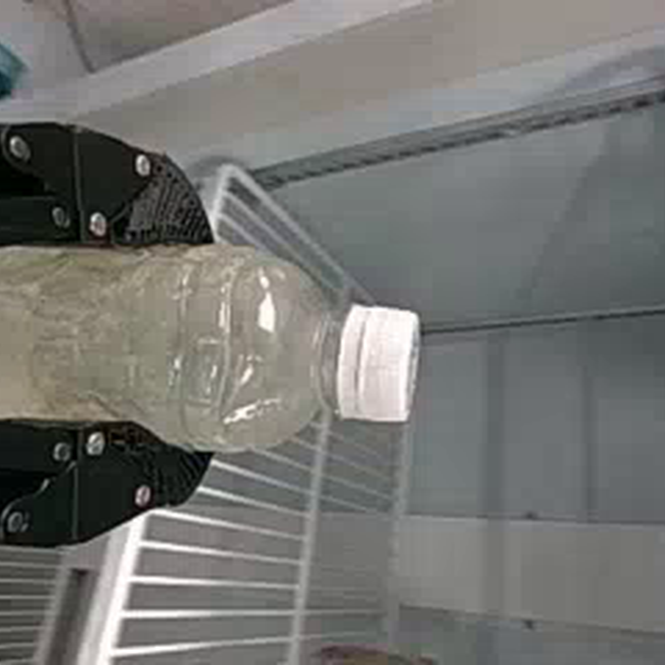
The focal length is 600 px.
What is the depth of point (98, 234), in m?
0.13
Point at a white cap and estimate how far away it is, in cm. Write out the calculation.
Pixel: (380, 331)
Opposite edges: (372, 420), (383, 310)
Span in pixels = √((383 - 372)² + (420 - 310)²) = 111 px
Real span ≈ 2.8 cm
Depth = focal length × real span / span in pixels = 600 × 2.8 / 111 = 15.1 cm
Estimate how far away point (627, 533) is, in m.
0.52
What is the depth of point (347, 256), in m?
0.52
